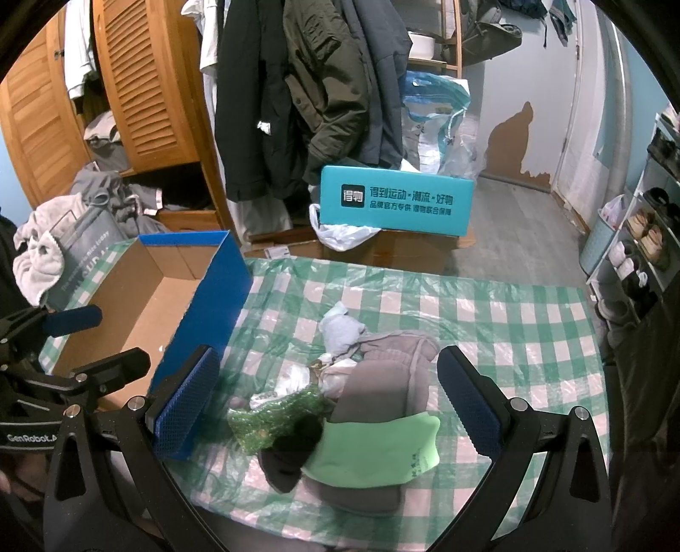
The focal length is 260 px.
### From where this photo was taken, how far away is pixel (260,58)? A rough figure will do. Tell me briefly.
Maybe 455 millimeters.

### So which is further, pixel (403,134) or pixel (126,217)? Answer in a sentence.
The farther one is pixel (126,217).

### I need to know which is nearer the camera, pixel (412,441) or pixel (207,258). Answer in a sentence.
That would be pixel (412,441).

### Say which is more distant from the camera: pixel (151,156) or pixel (433,322). Answer in a sentence.
Pixel (151,156) lies farther out.

### What's the distance between pixel (403,134) and pixel (260,58)? A rough figure will do. Answer in a sentence.
It's about 393 millimeters.

